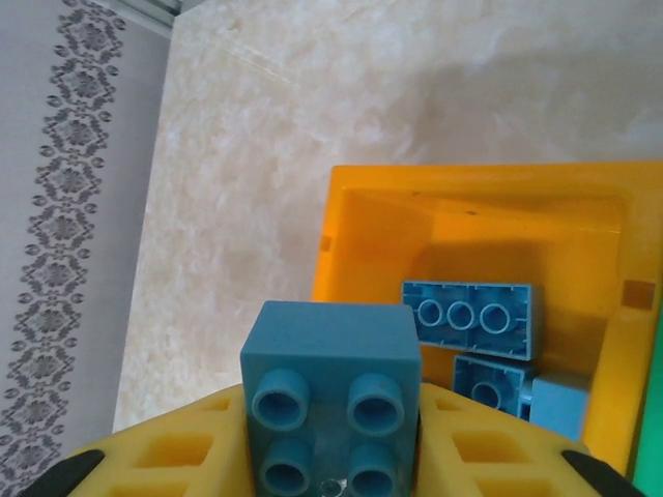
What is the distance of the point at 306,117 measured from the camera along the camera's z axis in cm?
31.3

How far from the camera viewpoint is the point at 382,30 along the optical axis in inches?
10.57

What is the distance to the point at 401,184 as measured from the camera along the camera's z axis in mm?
155

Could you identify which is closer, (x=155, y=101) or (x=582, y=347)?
(x=582, y=347)

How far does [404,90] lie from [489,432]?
0.742 feet

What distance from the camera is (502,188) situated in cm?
13.0

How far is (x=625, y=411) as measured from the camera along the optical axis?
0.102 meters

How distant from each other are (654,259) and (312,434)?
94 mm

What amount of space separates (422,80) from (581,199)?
15.7 centimetres

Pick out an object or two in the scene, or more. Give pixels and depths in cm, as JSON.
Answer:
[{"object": "blue brick", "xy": [332, 399], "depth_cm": 7.4}]

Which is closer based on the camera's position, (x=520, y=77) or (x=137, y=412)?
(x=520, y=77)

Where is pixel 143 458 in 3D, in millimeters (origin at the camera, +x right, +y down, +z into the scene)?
(-30, 32, 64)

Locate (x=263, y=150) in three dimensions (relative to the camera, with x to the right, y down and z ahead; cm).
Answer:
(-5.8, -8.7, 34.7)

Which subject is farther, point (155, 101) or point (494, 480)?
point (155, 101)

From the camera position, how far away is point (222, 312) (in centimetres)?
36.9

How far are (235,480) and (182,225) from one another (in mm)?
402

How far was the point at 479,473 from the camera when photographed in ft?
0.187

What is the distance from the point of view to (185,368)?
405mm
